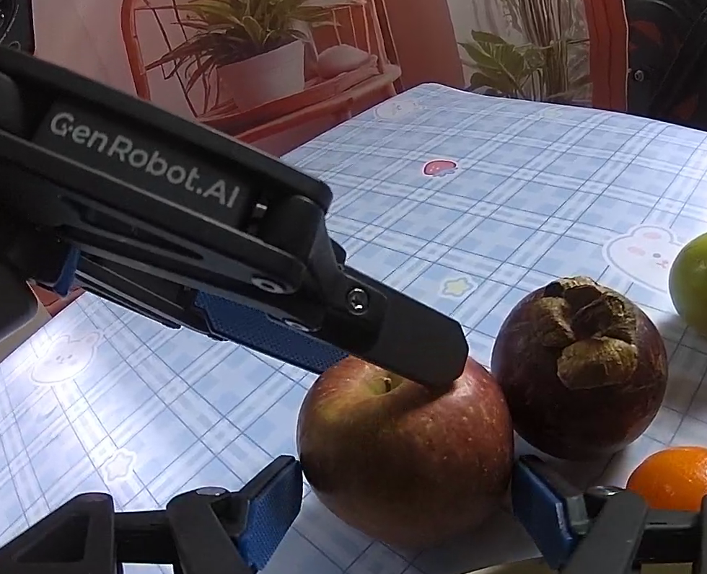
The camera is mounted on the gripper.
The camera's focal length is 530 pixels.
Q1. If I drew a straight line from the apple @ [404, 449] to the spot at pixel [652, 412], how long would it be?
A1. 86 mm

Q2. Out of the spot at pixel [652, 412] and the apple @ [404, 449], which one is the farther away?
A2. the spot at pixel [652, 412]

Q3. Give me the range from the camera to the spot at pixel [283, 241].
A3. 92 mm

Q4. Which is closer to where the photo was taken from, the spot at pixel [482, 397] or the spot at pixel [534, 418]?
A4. the spot at pixel [482, 397]

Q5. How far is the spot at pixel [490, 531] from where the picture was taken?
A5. 156 mm

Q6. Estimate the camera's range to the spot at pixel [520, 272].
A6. 259 mm

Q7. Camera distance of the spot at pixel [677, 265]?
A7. 188 mm

